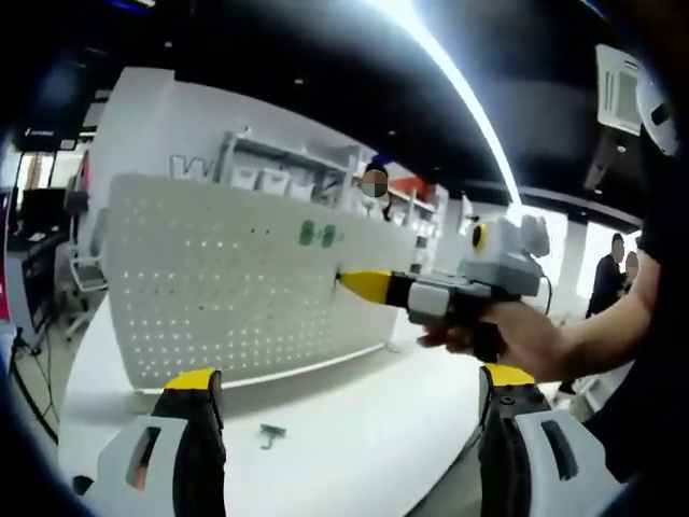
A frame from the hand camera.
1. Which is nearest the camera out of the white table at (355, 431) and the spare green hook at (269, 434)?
The spare green hook
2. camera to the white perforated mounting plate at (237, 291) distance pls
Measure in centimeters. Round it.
About 34 cm
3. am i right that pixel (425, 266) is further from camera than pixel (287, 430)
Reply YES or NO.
YES
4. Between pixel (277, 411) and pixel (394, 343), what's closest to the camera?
Pixel (277, 411)
